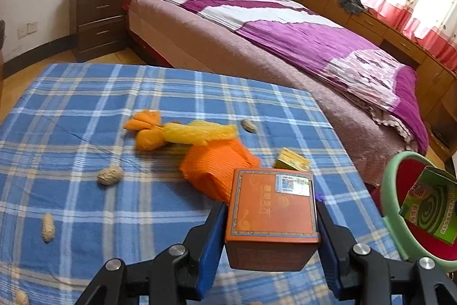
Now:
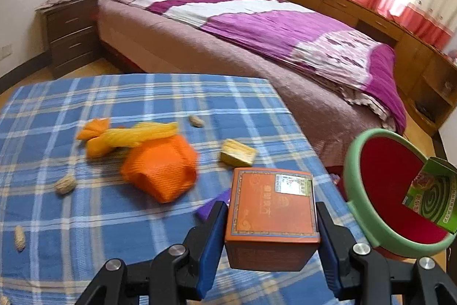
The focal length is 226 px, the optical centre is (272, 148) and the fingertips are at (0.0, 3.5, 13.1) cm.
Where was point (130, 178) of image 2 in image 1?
[189, 176]
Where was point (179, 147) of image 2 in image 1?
[241, 151]
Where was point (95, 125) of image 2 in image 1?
[145, 116]
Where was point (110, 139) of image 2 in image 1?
[170, 134]
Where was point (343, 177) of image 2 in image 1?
[379, 194]
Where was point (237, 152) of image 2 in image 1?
[293, 162]
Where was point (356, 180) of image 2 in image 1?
[392, 198]
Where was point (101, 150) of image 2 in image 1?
[156, 143]
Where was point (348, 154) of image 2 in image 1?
[385, 173]
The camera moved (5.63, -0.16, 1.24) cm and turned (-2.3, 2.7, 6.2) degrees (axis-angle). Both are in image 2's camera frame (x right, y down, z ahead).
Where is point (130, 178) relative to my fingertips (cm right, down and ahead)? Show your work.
In image 1: (189, 176)
Lens distortion: too large to triangulate
Depth by eye ≈ 19.1 cm
Right of the camera ≈ -14.1 cm
Down from the camera ≈ 2.9 cm
From the fingertips = (right, down, depth) − fingertips = (-14.1, 2.9, 19.1) − (0.0, 3.5, 13.1) = (-14.1, -0.6, 6.0) cm
If I closed now, would that point be between the fingertips? no
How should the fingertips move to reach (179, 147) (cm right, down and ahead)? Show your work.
In image 1: (241, 151)
Lens distortion: too large to triangulate
Depth by eye ≈ 23.5 cm
Right of the camera ≈ -10.3 cm
Down from the camera ≈ -0.1 cm
From the fingertips = (right, down, depth) − fingertips = (-10.3, -0.1, 23.5) − (0.0, 3.5, 13.1) = (-10.3, -3.6, 10.4) cm
If I closed now, would that point be between the fingertips? no
